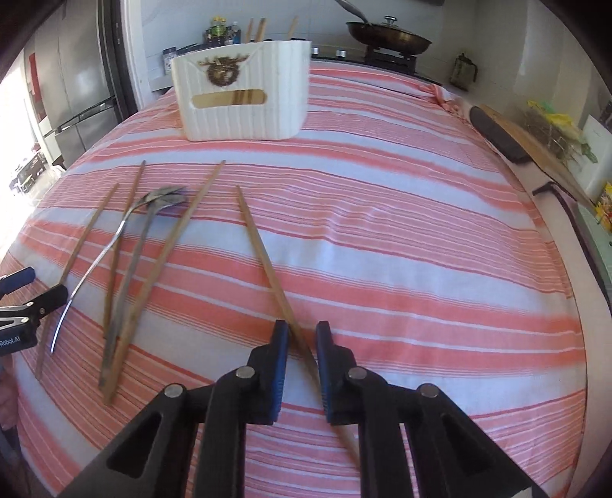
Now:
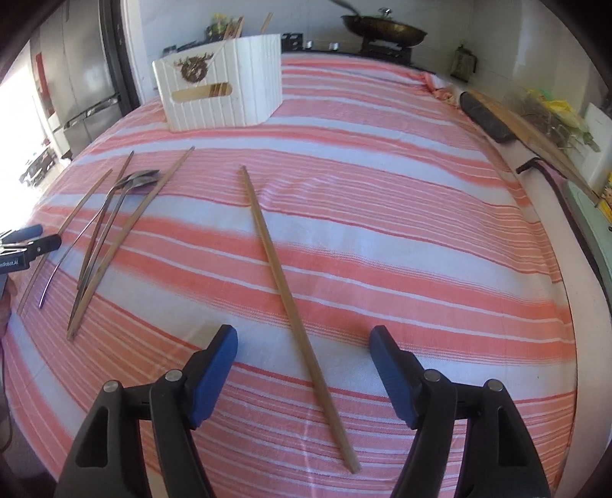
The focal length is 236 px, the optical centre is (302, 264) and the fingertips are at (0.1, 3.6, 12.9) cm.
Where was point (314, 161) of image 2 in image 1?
[366, 186]
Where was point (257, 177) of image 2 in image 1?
[314, 202]
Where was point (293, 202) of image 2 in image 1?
[359, 235]
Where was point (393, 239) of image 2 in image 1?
[453, 273]
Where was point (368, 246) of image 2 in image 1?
[436, 281]
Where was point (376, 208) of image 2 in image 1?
[432, 240]
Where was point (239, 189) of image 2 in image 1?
[297, 217]
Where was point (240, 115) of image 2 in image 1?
[273, 126]
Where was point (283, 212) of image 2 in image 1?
[354, 246]
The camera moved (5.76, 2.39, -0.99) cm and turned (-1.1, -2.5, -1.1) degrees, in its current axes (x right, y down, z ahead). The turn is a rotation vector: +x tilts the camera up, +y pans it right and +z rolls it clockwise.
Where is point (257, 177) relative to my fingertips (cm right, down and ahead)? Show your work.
Same point in image 1: (314, 202)
Lens distortion: small
With the camera's turn undone = (314, 202) rotated by (1.1, 2.5, 1.1) degrees = (326, 197)
Shift in x = 326 - 257 = 69 px
Pixels from centre = 326 - 302 = 24 px
Depth = (focal length * move right - pixels from centre * move ahead) / shift = (236 * 5.76 - 24 * (-0.99)) / 69 = (1359.36 - (-23.76)) / 69 = 1383.12 / 69 = 20.0 cm
Right of the camera: about -4.0 cm
Down from the camera: about -7.9 cm
From the fingertips = (right, down, depth) - fingertips = (-4.0, -7.9, 20.0) - (0.1, 3.6, 12.9) = (-4.1, -11.5, 7.1) cm
Between the fingers? no
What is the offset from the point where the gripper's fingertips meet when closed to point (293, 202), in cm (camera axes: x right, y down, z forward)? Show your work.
Same point in image 1: (359, 235)
Lens distortion: small
With the camera's turn undone = (359, 235) rotated by (1.1, 2.5, 1.1) degrees = (371, 231)
Shift in x = 371 - 293 = 78 px
Pixels from centre = 371 - 302 = 69 px
Depth = (focal length * move right - pixels from centre * move ahead) / shift = (236 * 5.76 - 69 * (-0.99)) / 78 = (1359.36 - (-68.31)) / 78 = 1427.67 / 78 = 18.3 cm
Right of the camera = (x - centre x) * depth / focal length = (293 - 302) * 18.3 / 236 = -0.7 cm
Down from the camera = (y - centre y) * depth / focal length = (202 - 264) * 18.3 / 236 = -4.8 cm
From the fingertips = (right, down, depth) - fingertips = (-0.7, -4.8, 18.3) - (0.1, 3.6, 12.9) = (-0.8, -8.4, 5.4) cm
Between the fingers? no
